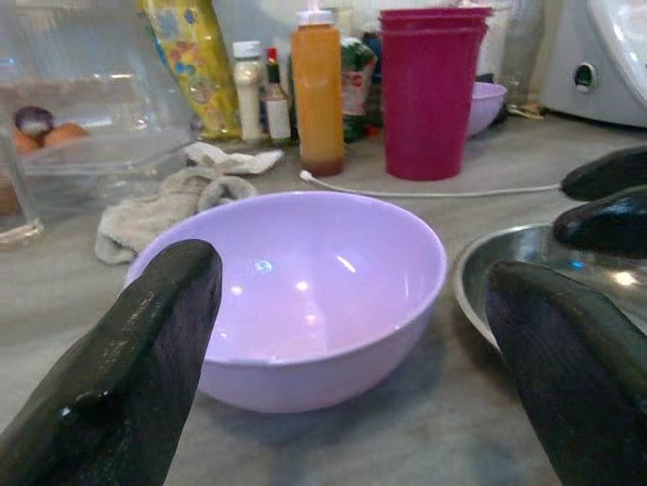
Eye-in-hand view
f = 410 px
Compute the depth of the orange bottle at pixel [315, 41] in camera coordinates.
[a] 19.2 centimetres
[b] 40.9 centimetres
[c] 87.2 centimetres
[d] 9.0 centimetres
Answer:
b
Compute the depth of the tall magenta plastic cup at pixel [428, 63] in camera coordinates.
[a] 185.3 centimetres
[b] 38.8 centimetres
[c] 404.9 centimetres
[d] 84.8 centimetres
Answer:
b
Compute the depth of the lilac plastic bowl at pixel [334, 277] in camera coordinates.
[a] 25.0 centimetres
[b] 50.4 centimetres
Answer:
a
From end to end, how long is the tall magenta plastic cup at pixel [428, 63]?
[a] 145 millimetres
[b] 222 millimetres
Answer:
a
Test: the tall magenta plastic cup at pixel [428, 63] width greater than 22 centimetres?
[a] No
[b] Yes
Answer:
a
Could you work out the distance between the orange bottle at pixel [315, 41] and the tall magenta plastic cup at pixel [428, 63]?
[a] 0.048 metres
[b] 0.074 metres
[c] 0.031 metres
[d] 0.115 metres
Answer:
d
